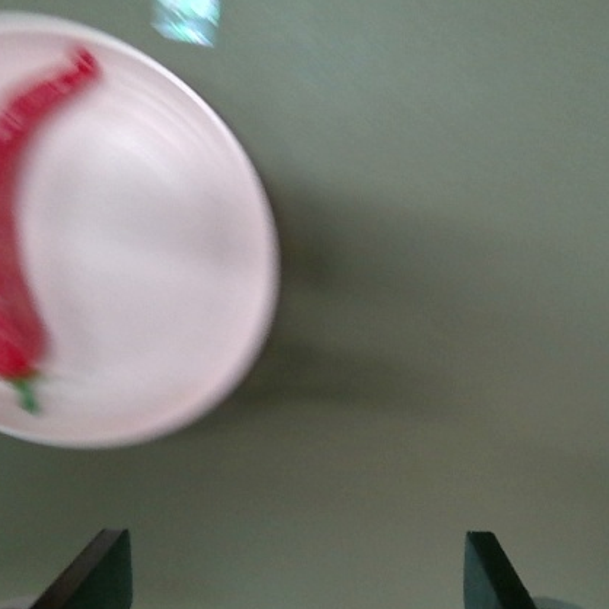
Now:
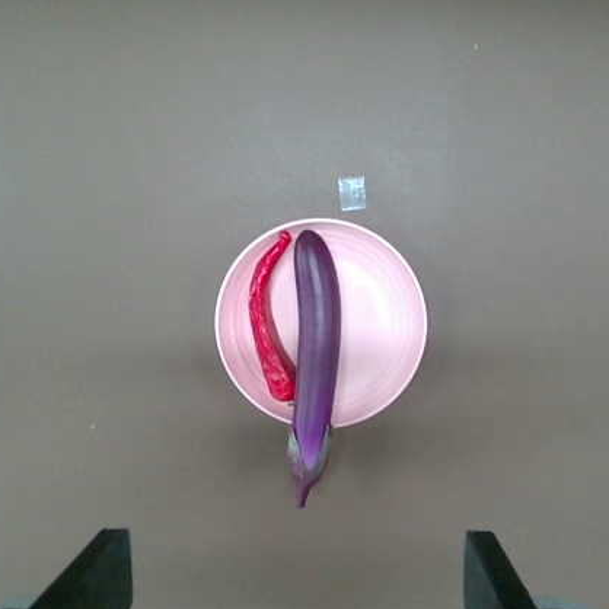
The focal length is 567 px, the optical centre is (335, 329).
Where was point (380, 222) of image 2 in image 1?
[231, 83]
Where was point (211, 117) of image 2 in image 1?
out of view
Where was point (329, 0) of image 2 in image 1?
out of view
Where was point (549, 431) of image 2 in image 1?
[432, 508]
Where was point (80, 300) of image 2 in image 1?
out of view
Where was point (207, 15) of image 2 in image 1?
out of view
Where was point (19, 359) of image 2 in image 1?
out of view
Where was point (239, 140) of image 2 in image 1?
out of view
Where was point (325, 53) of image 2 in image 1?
out of view
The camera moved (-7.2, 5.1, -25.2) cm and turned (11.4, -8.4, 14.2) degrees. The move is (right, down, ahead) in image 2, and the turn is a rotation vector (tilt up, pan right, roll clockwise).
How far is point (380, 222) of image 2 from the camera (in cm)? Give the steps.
In image 1: (231, 83)
Lens distortion: small
Without the rotation = (231, 83) rotated by (-11.4, 8.4, -14.2) degrees = (279, 231)
Parallax in x = 279 − 380 = -101 px
Pixels from centre = 279 − 335 = -56 px
Depth = (focal length × move right − pixels from centre × move ahead) / parallax = (567 × (-7.2) − (-56) × (-25.2)) / (-101) = (-4082.4 − 1411.2) / (-101) = -5493.6 / (-101) = 54.4 cm
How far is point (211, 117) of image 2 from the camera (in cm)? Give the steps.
In image 1: out of view, so can't triangulate
Estimated depth ≈ 52.6 cm
